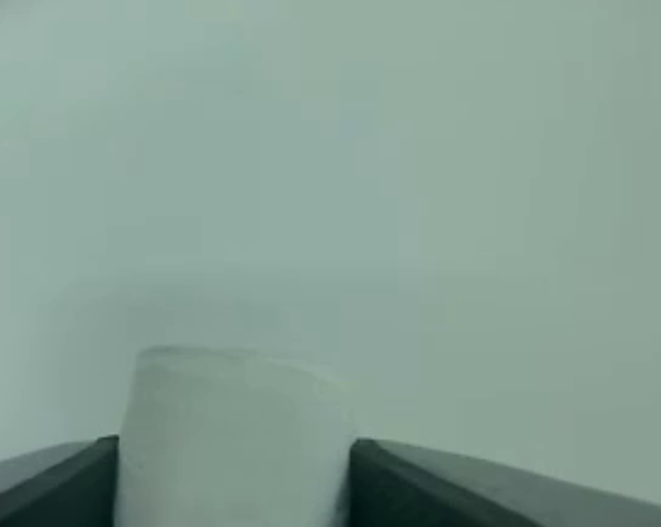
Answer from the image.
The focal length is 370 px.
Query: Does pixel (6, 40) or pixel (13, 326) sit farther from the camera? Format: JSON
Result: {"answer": "pixel (6, 40)"}
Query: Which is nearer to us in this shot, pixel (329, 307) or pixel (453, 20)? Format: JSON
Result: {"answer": "pixel (329, 307)"}
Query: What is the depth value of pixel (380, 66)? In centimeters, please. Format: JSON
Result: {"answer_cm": 25.3}
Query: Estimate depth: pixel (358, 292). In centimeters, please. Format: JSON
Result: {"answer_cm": 18.6}
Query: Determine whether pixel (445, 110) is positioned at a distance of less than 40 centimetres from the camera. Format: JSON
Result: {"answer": true}
